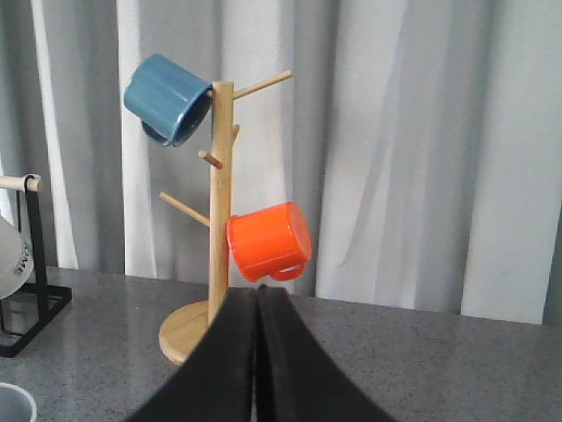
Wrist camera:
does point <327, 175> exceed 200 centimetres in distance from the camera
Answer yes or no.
no
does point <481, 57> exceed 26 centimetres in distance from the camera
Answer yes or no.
yes
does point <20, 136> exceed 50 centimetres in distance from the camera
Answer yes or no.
yes
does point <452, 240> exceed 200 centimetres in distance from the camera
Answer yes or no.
no
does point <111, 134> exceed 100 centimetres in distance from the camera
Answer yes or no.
no
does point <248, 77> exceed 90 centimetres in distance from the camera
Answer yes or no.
no
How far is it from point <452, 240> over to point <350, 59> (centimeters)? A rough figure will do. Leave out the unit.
26
